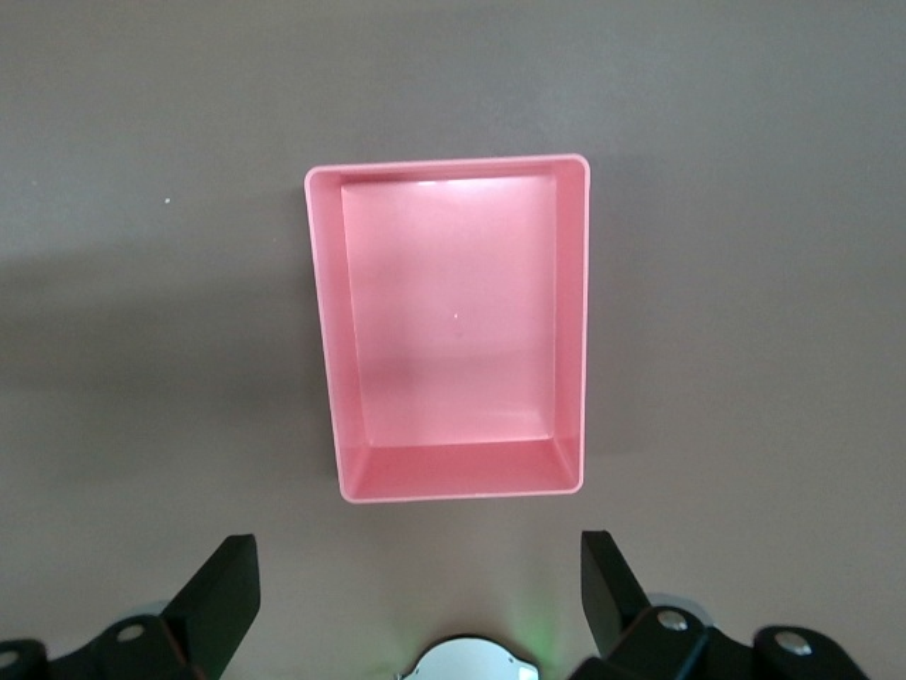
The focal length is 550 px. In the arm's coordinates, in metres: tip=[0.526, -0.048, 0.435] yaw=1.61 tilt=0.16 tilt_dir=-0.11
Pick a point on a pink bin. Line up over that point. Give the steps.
Pink bin: at (450, 262)
Going straight down, the gripper lands at: (451, 288)
Gap right in the image ~ 0.000 m
Gap up in the image ~ 0.027 m
Image right, in the arm's axes = (cos(yaw), sin(yaw)) = (cos(1.61), sin(1.61)) = (-0.039, 0.999)
Image up, in the arm's axes = (-sin(yaw), cos(yaw)) = (-0.999, -0.039)
Move = gap right * image right + gap up * image up = 0.000 * (-0.039, 0.999) + 0.027 * (-0.999, -0.039) = (-0.027, -0.001) m
Goal = tip + move = (0.526, -0.048) + (-0.027, -0.001) = (0.499, -0.049) m
Length of the move = sqrt((-0.027)**2 + (-0.001)**2) = 0.027 m
Lined up already (within 0.02 m)? 0.027 >= 0.02, so no
